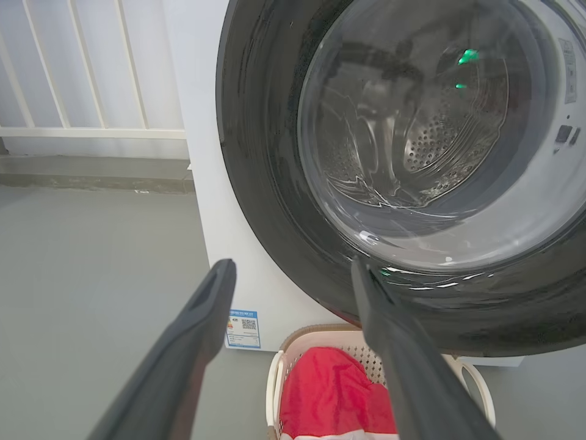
### the camera and the spot at (303, 378) more than 54 cm apart?
[a] No
[b] Yes
[a]

### Guess how far the spot at (582, 402) is from the lens.
[a] 106.3 cm
[b] 50.0 cm
[b]

### depth from camera for the spot at (63, 80)
[a] 222.8 cm
[b] 109.5 cm
[b]

